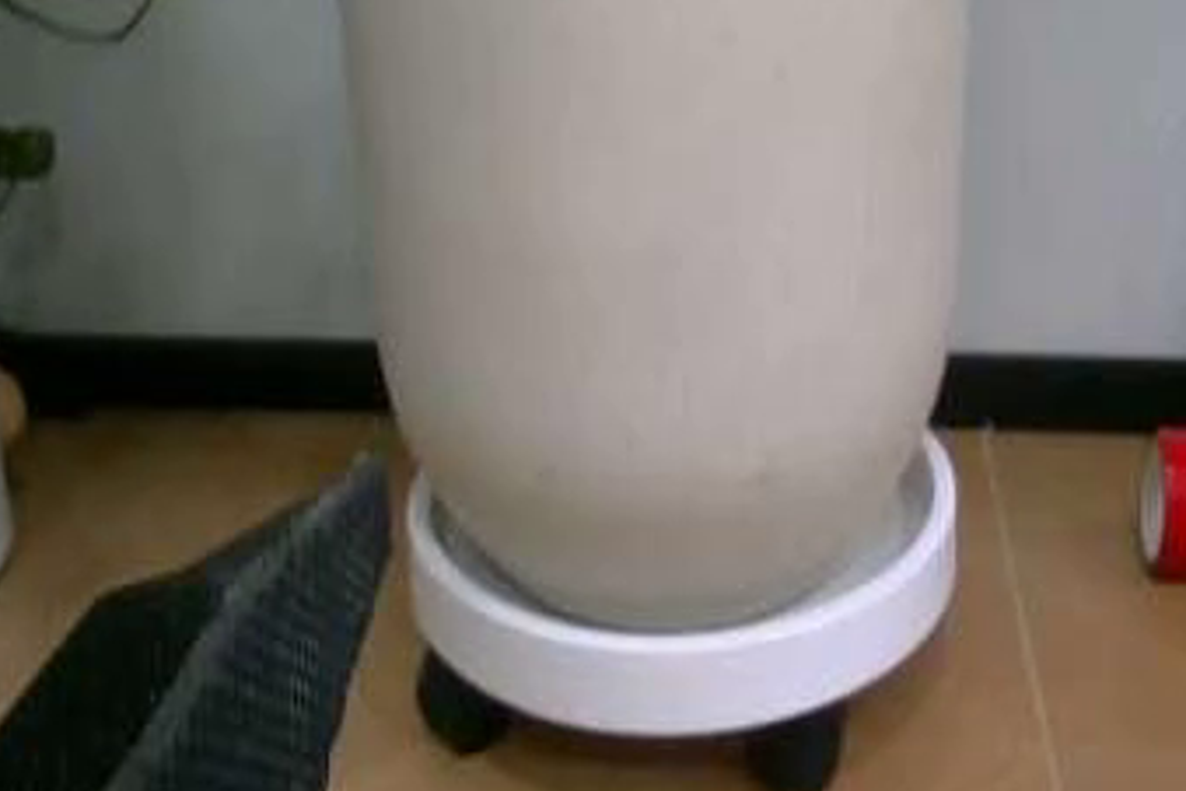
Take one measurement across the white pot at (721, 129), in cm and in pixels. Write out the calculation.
Actual size ≈ 34.0 cm
Edge pixels: (362, 129), (960, 129)
Size in the image = 960 − 362 = 598 px
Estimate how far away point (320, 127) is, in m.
1.126
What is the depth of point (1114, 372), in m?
1.120
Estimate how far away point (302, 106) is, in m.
1.121
